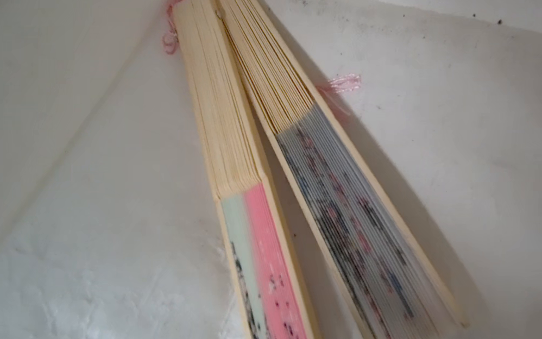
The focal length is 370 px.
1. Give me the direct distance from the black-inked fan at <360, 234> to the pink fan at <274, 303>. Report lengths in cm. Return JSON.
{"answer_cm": 4.5}
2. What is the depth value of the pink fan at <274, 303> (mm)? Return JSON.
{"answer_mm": 154}
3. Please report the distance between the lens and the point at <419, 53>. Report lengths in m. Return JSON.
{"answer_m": 0.169}
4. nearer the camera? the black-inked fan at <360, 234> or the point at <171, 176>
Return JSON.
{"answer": "black-inked fan at <360, 234>"}
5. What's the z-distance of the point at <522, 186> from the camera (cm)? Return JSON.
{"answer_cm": 14.0}
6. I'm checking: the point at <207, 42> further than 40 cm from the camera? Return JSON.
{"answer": false}
